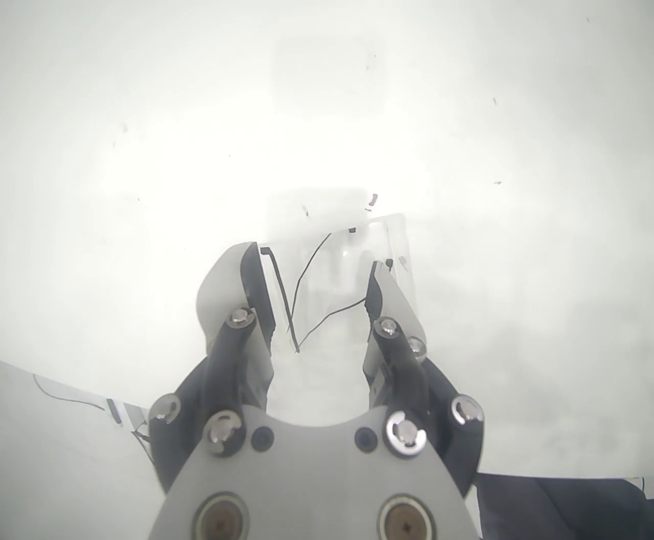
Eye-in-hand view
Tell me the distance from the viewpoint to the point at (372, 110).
14.6 cm
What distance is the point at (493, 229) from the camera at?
15.0 cm
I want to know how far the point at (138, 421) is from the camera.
109.8 cm
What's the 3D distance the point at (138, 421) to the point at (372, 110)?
153.3 cm
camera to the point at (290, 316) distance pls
18.2 cm
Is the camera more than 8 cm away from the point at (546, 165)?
Yes
